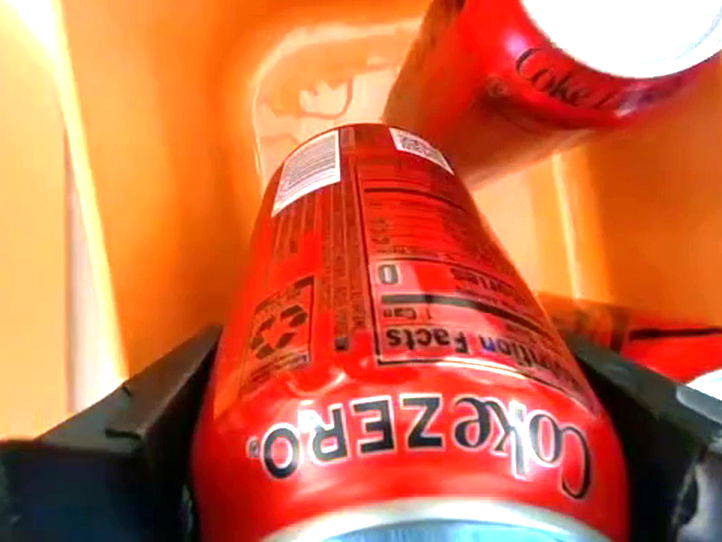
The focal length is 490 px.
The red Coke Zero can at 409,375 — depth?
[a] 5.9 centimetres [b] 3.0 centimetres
a
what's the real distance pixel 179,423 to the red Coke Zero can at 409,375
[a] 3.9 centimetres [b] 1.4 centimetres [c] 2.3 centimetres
a
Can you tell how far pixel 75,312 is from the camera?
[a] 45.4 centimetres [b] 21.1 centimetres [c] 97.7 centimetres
b
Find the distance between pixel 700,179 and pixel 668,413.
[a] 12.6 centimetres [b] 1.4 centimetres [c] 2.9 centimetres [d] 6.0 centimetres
a
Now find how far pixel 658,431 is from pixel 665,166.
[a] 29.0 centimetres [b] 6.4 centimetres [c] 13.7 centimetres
c
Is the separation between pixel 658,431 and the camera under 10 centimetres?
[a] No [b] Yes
b
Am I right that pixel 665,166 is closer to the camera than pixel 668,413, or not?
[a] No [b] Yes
a
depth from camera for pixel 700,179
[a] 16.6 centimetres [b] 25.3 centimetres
a
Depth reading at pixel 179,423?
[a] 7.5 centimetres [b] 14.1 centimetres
a
